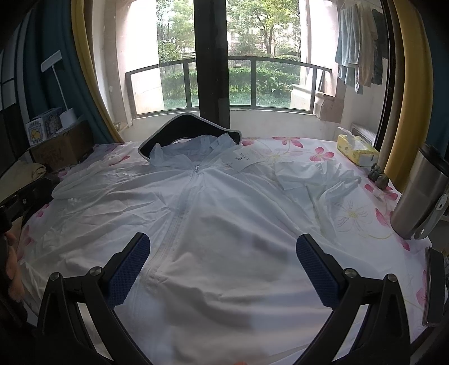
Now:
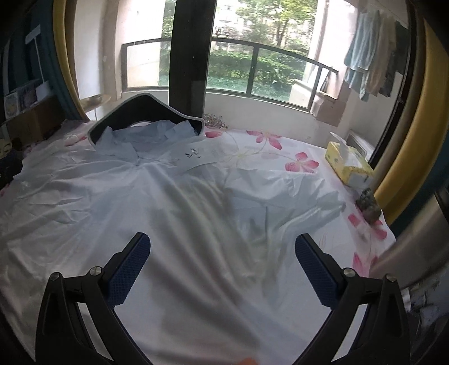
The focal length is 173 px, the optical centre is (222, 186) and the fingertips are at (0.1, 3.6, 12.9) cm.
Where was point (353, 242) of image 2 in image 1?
[372, 203]
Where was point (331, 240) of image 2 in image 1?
[356, 203]
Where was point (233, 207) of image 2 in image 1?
[285, 188]
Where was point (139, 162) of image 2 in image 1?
[198, 169]
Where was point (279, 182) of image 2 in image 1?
[312, 167]
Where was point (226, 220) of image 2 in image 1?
[283, 198]
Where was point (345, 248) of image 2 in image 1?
[367, 207]
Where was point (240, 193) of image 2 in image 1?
[288, 177]
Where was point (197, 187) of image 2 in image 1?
[254, 180]
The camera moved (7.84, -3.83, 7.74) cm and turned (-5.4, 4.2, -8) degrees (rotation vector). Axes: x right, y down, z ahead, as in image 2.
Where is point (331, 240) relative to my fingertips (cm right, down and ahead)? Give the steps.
In image 1: (356, 203)
Lens distortion: large, but it has little effect on this depth
Corrected for the turn = (356, 203) rotated by (5.4, -4.2, 8) degrees = (333, 203)
Parallax in y = 203 - 240 = -37 px
Pixels from centre = 203 - 186 = 17 px
Depth = (focal length * move down - pixels from centre * move ahead) / parallax = (173 * (-3.83) - 17 * 7.74) / (-37) = (-662.59 - 131.58) / (-37) = -794.17 / (-37) = 21.5 cm
Right of the camera ≈ 16.4 cm
Down from the camera ≈ 8.1 cm
From the fingertips = (right, down, depth) - fingertips = (16.4, 8.1, 21.5) - (0.1, 3.6, 12.9) = (16.3, 4.5, 8.6) cm
Between the fingers? no
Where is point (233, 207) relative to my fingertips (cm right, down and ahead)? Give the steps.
In image 1: (285, 188)
Lens distortion: too large to triangulate
Estimated depth ≈ 23.2 cm
Right of the camera = (x - centre x) * depth / focal length = (233 - 222) * 23.2 / 173 = 1.5 cm
Down from the camera = (y - centre y) * depth / focal length = (207 - 186) * 23.2 / 173 = 2.8 cm
From the fingertips = (right, down, depth) - fingertips = (1.5, 2.8, 23.2) - (0.1, 3.6, 12.9) = (1.4, -0.8, 10.3) cm
Between the fingers? no
